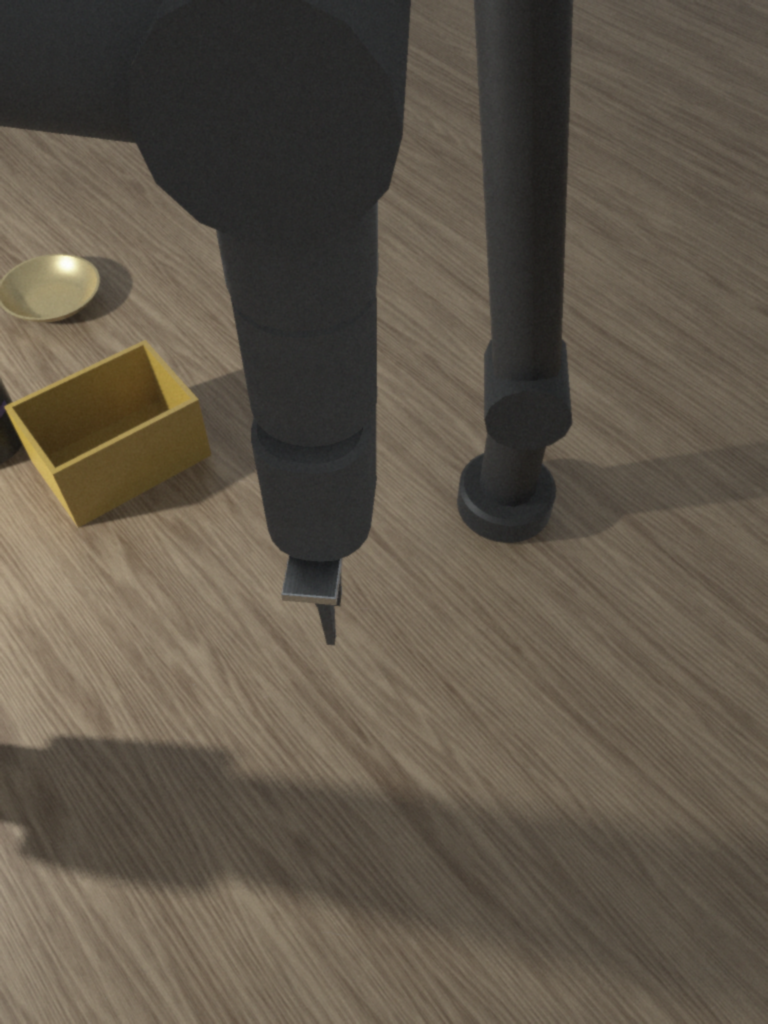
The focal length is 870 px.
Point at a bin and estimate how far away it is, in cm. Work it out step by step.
Pixel: (104, 416)
Edge pixels: (82, 369), (147, 489)
Apparent size = √((147 − 82)² + (489 − 369)²) = 136 px
Physical size ≈ 12.7 cm
Depth = focal length × physical size / apparent size = 870 × 12.7 / 136 = 81.2 cm
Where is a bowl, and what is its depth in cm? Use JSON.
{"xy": [49, 287], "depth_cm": 100.5}
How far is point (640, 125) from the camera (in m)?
1.22
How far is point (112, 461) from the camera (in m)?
0.78
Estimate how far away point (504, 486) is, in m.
0.76
